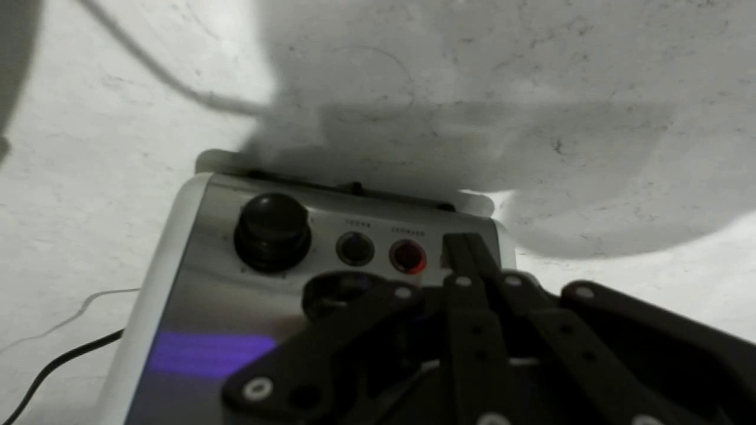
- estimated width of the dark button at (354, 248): 1.6 centimeters
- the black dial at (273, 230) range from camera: 15.9 centimeters
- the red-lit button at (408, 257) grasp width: 1.7 centimeters
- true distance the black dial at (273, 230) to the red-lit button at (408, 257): 6.1 centimeters
